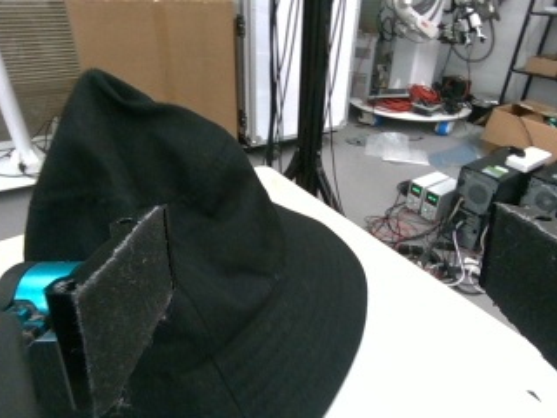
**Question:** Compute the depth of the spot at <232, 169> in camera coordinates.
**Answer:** 8.7 inches.

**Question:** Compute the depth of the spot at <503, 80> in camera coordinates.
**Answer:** 116.7 inches.

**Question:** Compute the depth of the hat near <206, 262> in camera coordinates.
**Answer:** 8.3 inches.

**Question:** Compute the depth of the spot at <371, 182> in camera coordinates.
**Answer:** 85.9 inches.

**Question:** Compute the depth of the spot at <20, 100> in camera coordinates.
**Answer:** 87.4 inches.

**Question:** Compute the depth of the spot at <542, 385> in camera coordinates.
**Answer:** 15.0 inches.

